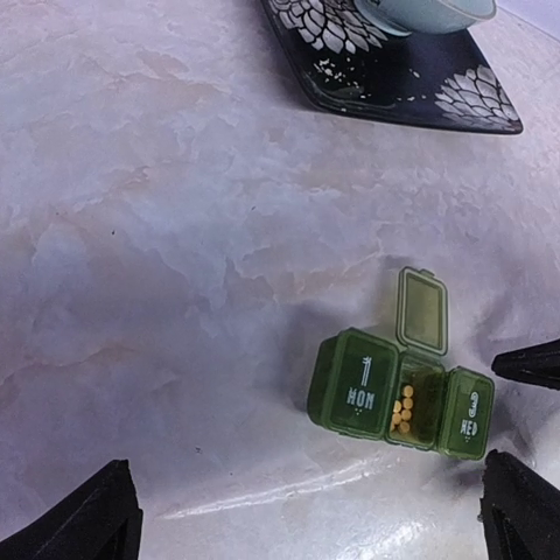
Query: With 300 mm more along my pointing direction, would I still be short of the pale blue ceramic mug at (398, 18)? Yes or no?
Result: No.
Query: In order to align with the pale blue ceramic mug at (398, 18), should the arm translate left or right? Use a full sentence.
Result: To grasp the pale blue ceramic mug at (398, 18), the jaws have to slide right.
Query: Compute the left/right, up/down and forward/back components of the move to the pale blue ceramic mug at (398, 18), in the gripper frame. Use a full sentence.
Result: The hand-frame displacement from the fingertips to the pale blue ceramic mug at (398, 18) is 61 mm right, 141 mm up and 217 mm forward.
